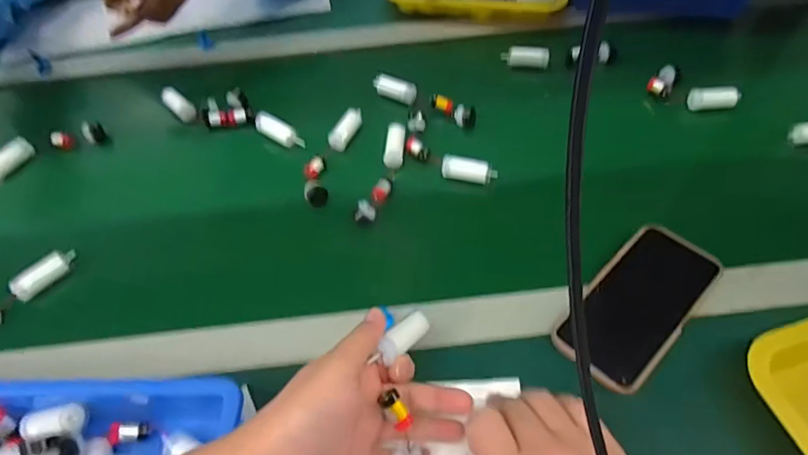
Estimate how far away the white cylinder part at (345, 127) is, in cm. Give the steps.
Edge pixels: (358, 108), (332, 149)
True size parallel to the image plane ≈ 5.7 cm
Apparent size = sqrt((358 - 332)^2 + (149 - 108)^2) = 49 px
Focal length ≈ 490 px
Depth = focal length * true size / apparent size = 490 * 5.7 / 49 = 57.0 cm
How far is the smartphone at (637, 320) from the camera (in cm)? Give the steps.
Edge pixels: (694, 244), (592, 377)
True size parallel to the image plane ≈ 14.5 cm
Apparent size = sqrt((694 - 592)^2 + (377 - 244)^2) = 168 px
Depth = focal length * true size / apparent size = 490 * 14.5 / 168 = 42.3 cm
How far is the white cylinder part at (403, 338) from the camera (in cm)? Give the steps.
Edge pixels: (370, 363), (424, 314)
True size parallel to the image plane ≈ 5.3 cm
Apparent size = sqrt((424 - 370)^2 + (363 - 314)^2) = 73 px
Depth = focal length * true size / apparent size = 490 * 5.3 / 73 = 35.6 cm
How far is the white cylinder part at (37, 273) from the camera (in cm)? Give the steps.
Edge pixels: (12, 294), (74, 251)
True size parallel to the image plane ≈ 7.4 cm
Apparent size = sqrt((74 - 12)^2 + (294 - 251)^2) = 75 px
Depth = focal length * true size / apparent size = 490 * 7.4 / 75 = 48.3 cm
